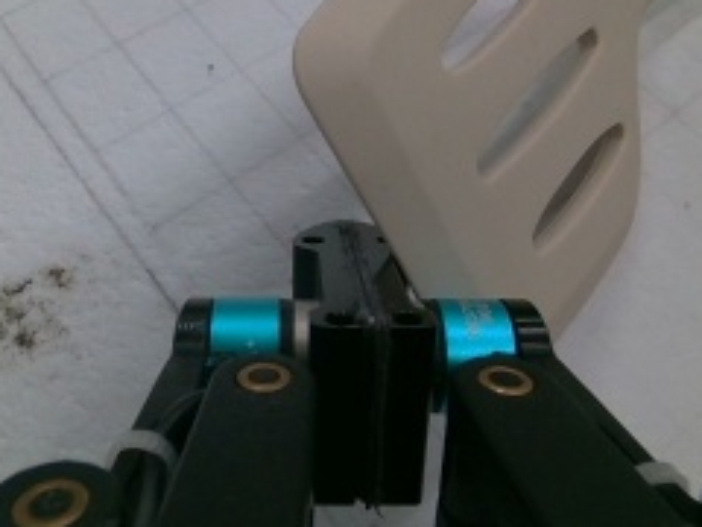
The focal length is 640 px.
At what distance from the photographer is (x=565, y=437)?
6.5 cm

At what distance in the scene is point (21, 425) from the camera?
0.11 metres

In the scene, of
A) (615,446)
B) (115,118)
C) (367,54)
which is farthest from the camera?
(115,118)

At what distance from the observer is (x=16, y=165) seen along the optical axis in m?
0.13

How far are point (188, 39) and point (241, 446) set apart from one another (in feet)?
0.39

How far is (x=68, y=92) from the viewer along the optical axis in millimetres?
139

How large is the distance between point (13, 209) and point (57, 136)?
20mm

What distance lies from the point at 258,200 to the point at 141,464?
0.261 feet

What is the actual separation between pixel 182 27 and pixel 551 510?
5.40 inches

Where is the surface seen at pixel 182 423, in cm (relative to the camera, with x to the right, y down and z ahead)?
(-2.0, 1.9, 7.3)

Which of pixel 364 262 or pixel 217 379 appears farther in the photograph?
pixel 364 262

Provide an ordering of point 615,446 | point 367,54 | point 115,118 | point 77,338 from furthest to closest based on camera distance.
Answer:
1. point 115,118
2. point 77,338
3. point 367,54
4. point 615,446

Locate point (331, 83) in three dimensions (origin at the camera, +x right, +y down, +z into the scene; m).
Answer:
(-0.003, -0.025, 0.088)

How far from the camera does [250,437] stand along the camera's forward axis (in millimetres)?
62

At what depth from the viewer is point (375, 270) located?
0.309ft

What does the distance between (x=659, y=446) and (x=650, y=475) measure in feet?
0.23

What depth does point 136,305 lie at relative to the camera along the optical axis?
123mm

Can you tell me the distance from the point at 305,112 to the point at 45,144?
2.33 inches

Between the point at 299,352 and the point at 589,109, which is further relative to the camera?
the point at 589,109

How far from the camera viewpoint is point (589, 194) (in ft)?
0.45

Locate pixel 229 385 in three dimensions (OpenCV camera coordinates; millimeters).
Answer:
(-14, 14, 70)

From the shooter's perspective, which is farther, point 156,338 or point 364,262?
point 156,338

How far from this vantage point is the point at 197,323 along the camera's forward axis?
8.4 cm
